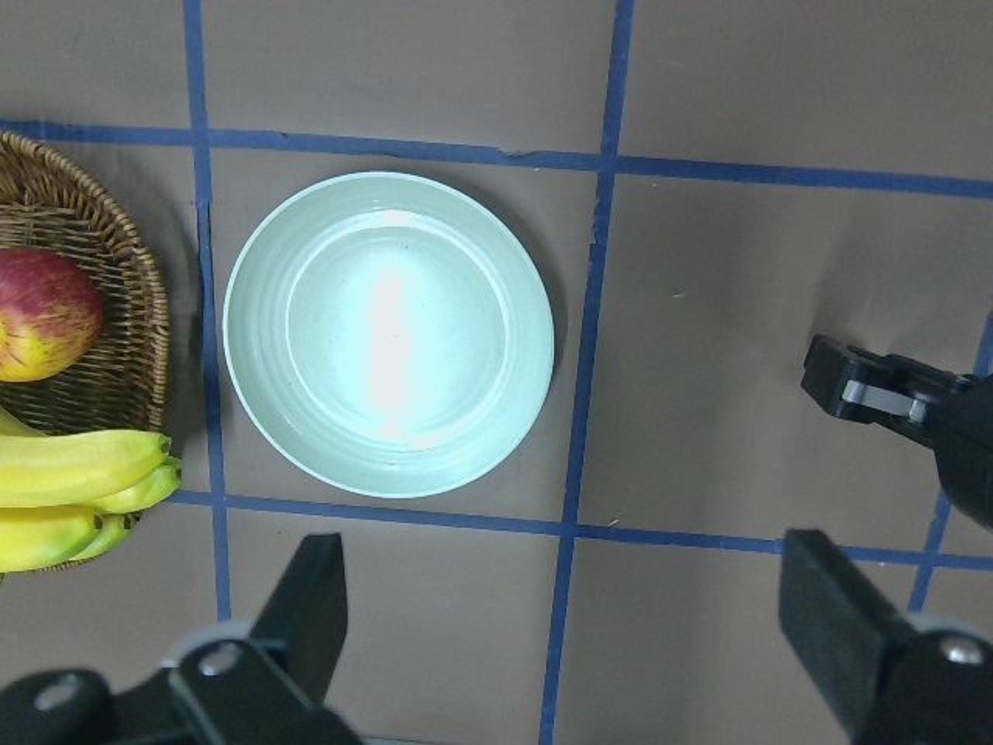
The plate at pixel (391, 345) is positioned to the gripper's left.
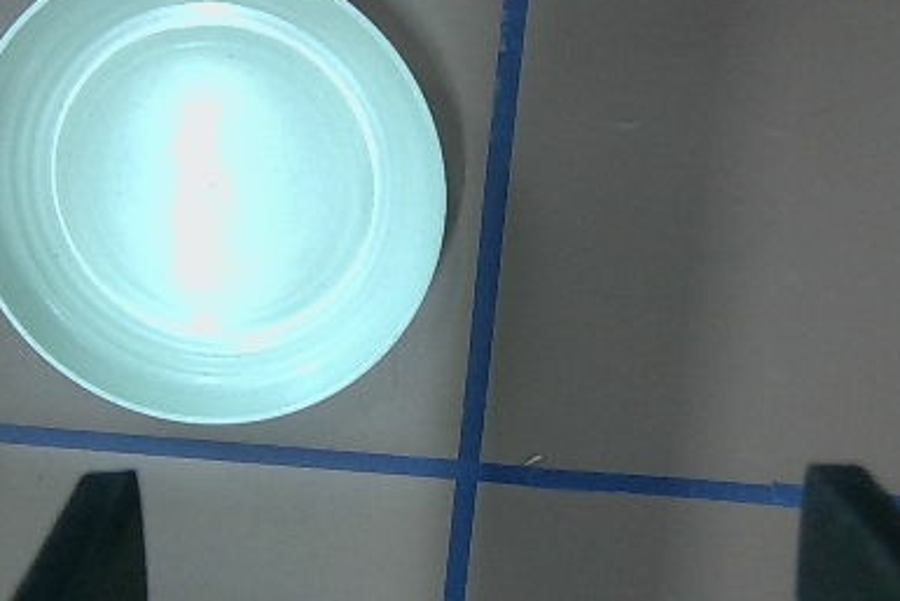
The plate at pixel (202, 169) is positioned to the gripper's left.
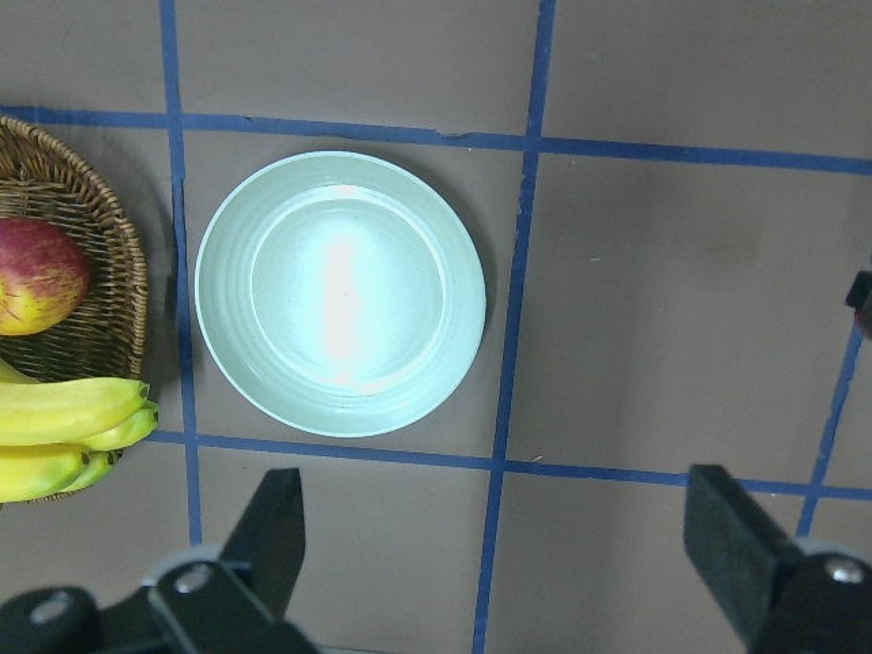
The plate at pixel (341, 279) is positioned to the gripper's left.
